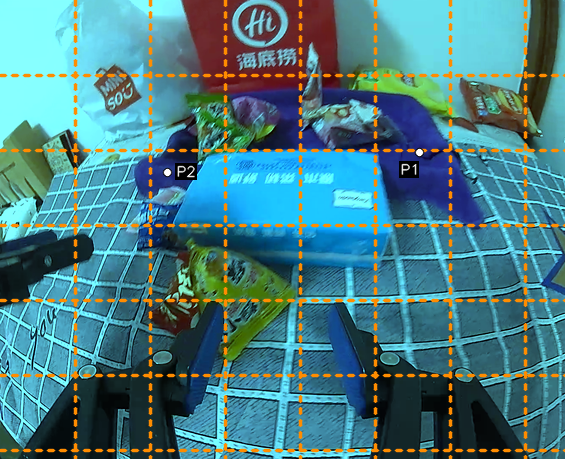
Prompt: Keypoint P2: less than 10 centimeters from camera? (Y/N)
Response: N

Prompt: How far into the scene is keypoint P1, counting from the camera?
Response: about 27.7 centimeters

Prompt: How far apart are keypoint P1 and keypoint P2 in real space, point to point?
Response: about 29.3 centimeters

